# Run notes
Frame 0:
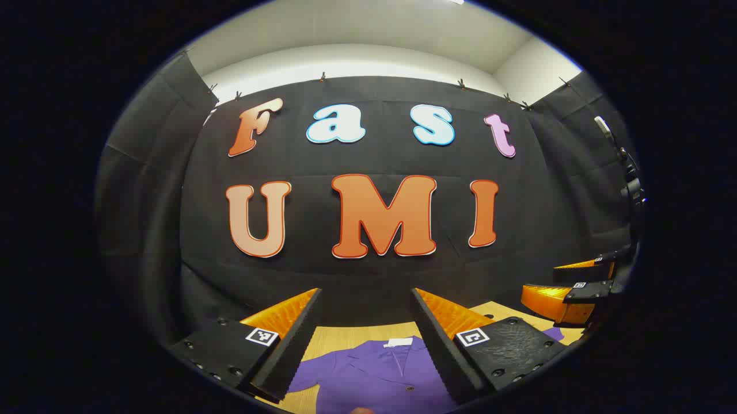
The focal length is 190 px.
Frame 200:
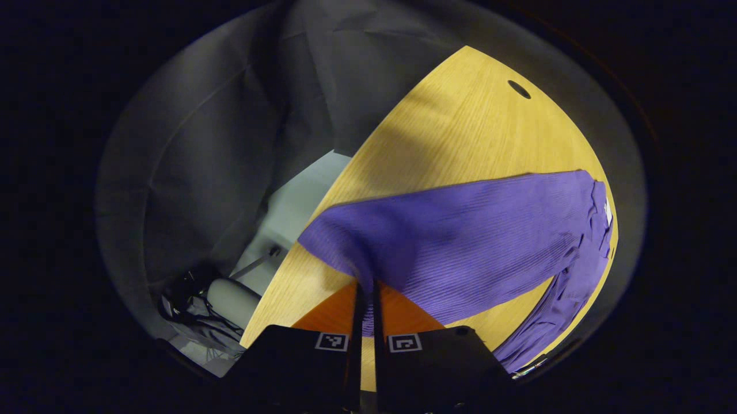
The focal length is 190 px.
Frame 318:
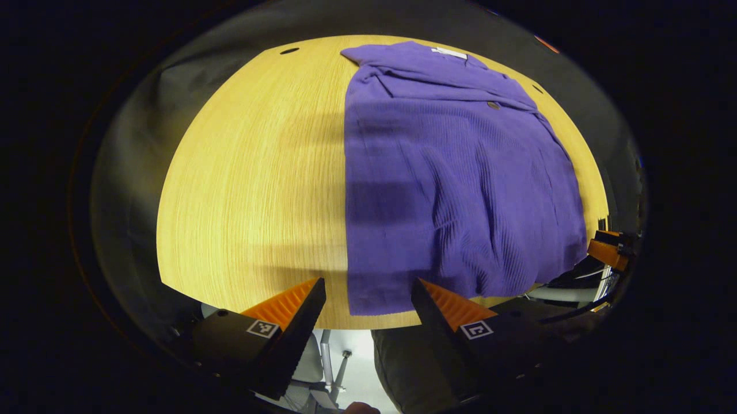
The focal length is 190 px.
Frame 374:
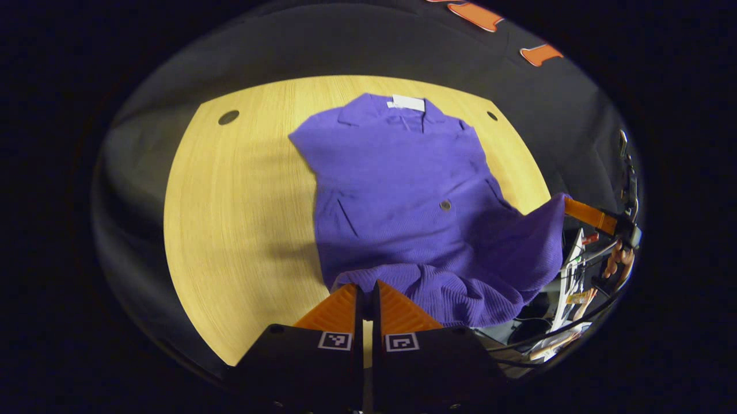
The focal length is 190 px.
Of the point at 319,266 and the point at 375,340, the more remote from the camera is the point at 319,266.
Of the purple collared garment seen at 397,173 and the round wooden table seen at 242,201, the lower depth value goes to the round wooden table.
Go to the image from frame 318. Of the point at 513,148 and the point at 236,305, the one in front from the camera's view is the point at 236,305.
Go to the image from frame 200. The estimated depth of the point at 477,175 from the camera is 145 millimetres.
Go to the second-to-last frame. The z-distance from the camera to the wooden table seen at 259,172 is 231 millimetres.
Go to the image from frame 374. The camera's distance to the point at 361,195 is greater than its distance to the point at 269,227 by 47 millimetres.
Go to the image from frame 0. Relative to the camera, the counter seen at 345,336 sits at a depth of 585 millimetres.
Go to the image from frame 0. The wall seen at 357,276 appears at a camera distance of 646 millimetres.
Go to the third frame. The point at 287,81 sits 271 millimetres from the camera.
